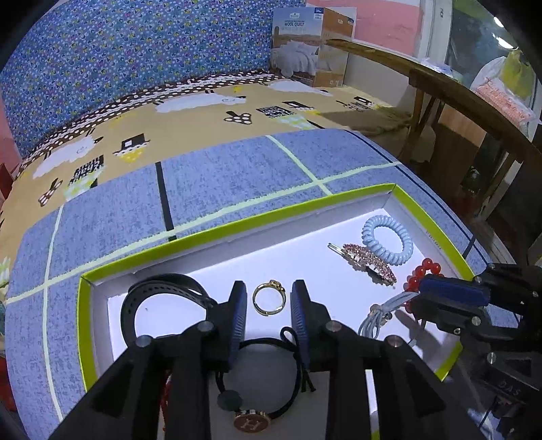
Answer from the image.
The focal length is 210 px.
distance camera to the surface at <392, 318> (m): 0.124
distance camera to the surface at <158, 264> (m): 0.120
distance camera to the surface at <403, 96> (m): 0.775
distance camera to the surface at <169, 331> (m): 0.112
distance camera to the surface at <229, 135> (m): 0.435
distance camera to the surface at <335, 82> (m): 0.966
